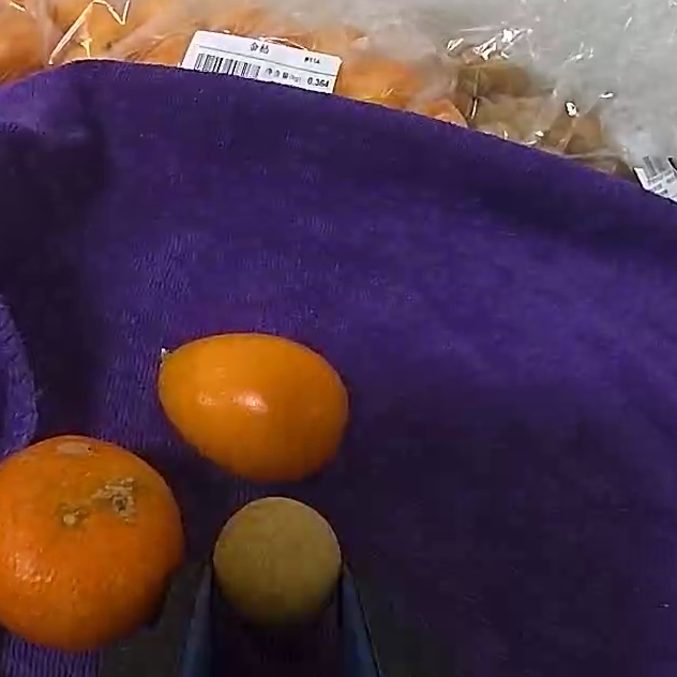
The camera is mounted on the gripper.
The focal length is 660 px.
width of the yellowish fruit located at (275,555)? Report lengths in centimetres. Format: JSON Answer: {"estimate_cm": 2.3}
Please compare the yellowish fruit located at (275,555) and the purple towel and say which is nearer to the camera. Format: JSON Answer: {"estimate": "yellowish fruit"}
